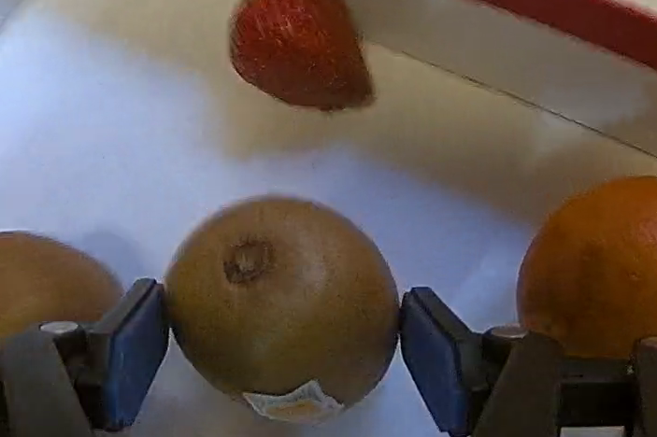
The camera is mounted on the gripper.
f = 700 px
How far should the jaws open to grab the round brown fruit at column 279, row 293, in cm?
4.4
